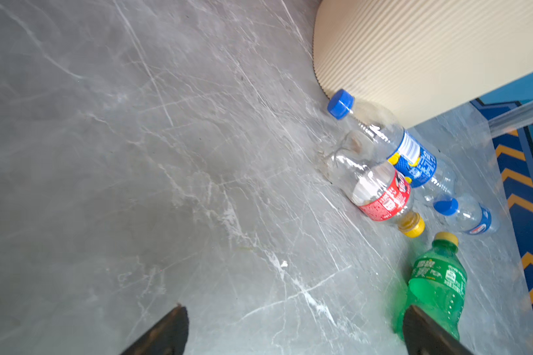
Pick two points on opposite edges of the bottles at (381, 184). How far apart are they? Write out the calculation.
True span ≈ 5.7 cm
Endpoints: (360, 208), (396, 170)
Span in the image = √((396 − 360)² + (208 − 170)²) = 52 px
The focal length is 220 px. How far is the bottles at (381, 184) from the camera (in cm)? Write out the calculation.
Depth = focal length × true span / span in the image = 220 × 5.7 / 52 = 24.1 cm
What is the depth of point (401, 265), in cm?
31.5
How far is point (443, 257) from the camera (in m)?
0.29
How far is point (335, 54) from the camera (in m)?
0.28
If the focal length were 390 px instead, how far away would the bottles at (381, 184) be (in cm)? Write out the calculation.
Depth = focal length × true span / span in the image = 390 × 5.7 / 52 = 42.8 cm
